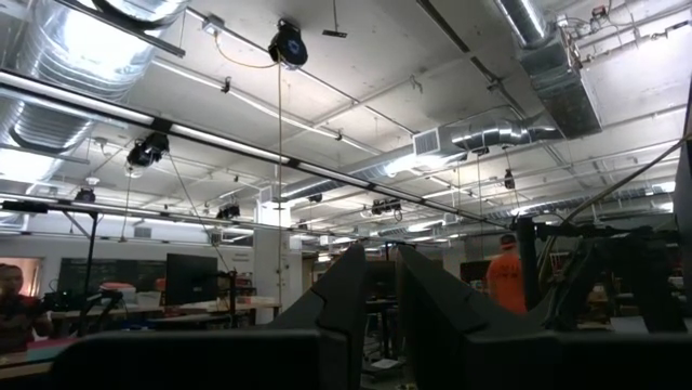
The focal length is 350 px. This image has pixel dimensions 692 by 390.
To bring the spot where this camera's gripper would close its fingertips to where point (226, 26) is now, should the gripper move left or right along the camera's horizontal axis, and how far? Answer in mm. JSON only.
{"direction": "left", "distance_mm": 909}

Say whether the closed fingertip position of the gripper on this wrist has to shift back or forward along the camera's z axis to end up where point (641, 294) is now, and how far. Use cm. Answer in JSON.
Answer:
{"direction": "forward", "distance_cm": 46.5}

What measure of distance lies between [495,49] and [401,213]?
338.9cm

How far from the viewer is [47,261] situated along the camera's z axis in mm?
4592

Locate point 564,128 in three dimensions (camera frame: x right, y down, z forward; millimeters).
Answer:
(2110, -682, 3396)

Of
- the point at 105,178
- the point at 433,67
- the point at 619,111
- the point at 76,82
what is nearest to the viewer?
the point at 76,82

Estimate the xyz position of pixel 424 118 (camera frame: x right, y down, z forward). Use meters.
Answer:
(0.823, -0.870, 3.832)

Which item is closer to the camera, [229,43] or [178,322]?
[229,43]

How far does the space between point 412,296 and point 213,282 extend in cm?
365.6

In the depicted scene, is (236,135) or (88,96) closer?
(88,96)

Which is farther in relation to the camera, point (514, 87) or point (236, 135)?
point (236, 135)

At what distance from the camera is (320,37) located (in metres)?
2.691

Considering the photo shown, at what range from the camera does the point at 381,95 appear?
340.9cm

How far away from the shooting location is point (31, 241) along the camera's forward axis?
15.086ft

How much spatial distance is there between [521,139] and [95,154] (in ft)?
16.142

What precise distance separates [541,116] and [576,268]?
11.658 ft

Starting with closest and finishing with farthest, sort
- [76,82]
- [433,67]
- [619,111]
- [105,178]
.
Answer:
1. [76,82]
2. [433,67]
3. [619,111]
4. [105,178]

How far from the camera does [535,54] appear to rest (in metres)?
2.451

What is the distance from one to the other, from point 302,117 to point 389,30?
1384 mm

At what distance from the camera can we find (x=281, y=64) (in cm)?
265.4

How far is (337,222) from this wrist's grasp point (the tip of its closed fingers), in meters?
5.893

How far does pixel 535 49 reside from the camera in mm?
2418

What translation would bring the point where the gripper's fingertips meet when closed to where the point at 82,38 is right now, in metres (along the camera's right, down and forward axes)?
(-1.635, -0.992, 2.002)

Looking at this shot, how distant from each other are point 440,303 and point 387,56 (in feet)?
10.175

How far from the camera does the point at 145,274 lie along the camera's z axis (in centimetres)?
488.4

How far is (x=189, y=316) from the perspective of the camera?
3.274 m

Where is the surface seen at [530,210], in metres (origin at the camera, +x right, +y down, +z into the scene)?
(2.933, 0.201, 5.641)
